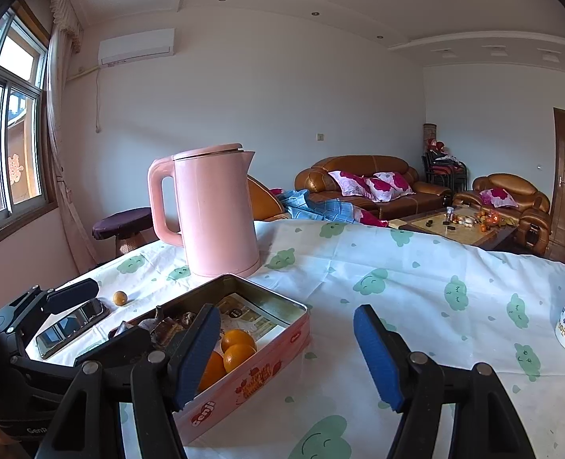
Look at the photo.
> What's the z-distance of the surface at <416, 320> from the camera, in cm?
Roughly 27.0 cm.
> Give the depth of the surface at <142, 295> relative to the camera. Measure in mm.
368 mm.
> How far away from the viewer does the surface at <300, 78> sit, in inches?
Roughly 101.4 in from the viewpoint.
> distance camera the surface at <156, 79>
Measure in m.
It's about 1.883 m away.
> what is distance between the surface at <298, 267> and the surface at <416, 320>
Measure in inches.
It comes to 9.0 in.
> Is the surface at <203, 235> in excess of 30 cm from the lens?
yes
